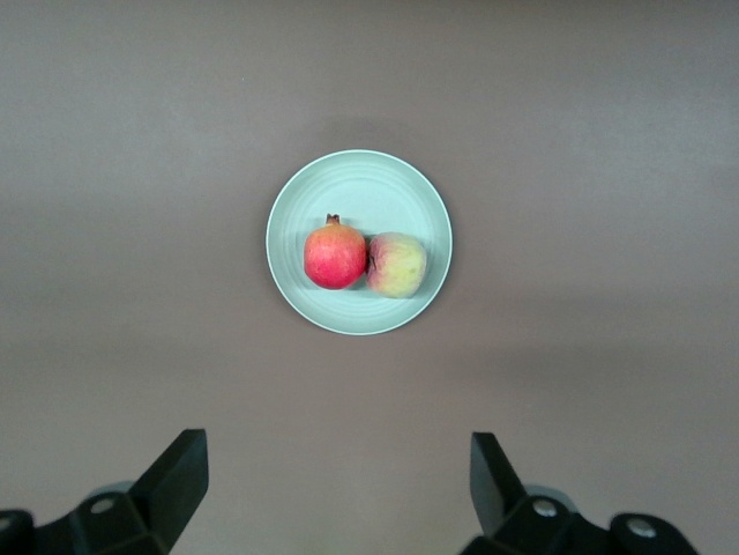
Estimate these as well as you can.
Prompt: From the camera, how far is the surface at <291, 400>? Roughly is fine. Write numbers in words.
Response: Sixty-one centimetres

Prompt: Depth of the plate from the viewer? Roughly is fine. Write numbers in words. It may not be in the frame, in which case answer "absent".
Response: Fifty-five centimetres

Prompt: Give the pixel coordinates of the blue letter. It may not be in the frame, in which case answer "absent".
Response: absent

